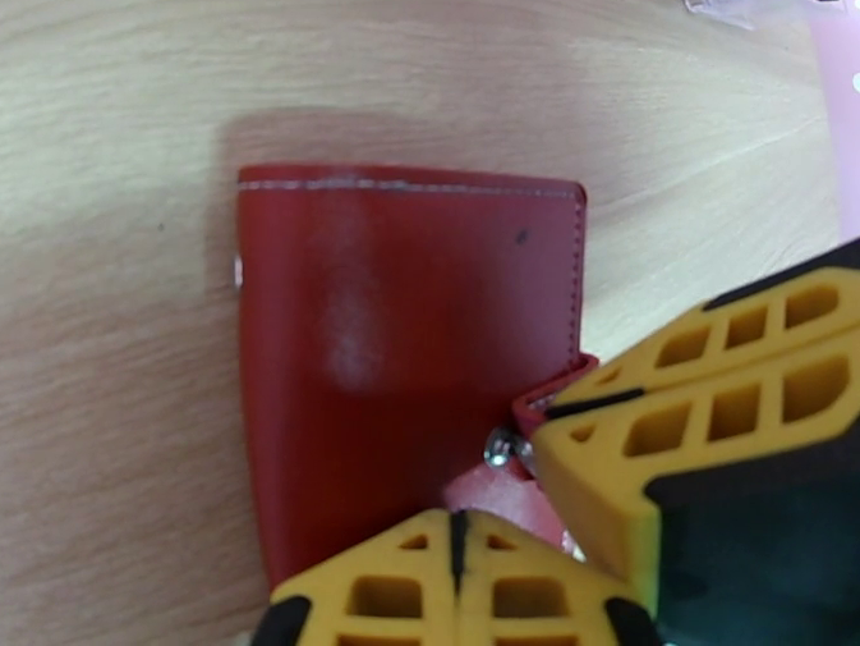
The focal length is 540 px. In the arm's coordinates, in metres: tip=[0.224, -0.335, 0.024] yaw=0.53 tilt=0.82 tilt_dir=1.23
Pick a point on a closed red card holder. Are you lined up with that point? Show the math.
Closed red card holder: pixel (405, 342)
Spot straight below the gripper: (460, 532)
Error right in the image ≈ -0.010 m
Error up in the image ≈ 0.036 m
Image right, in the arm's axes = (cos(yaw), sin(yaw)) = (cos(0.53), sin(0.53)) = (0.863, 0.506)
Image up, in the arm's axes = (-sin(yaw), cos(yaw)) = (-0.506, 0.863)
Move = error right * image right + error up * image up = -0.010 * (0.863, 0.506) + 0.036 * (-0.506, 0.863) = (-0.027, 0.026) m
New position = tip + move = (0.224, -0.335) + (-0.027, 0.026) = (0.197, -0.309) m
Length of the move = sqrt((-0.027)^2 + 0.026^2) = 0.037 m
Lined up (within 0.02 m)? 0.037 >= 0.02, so no
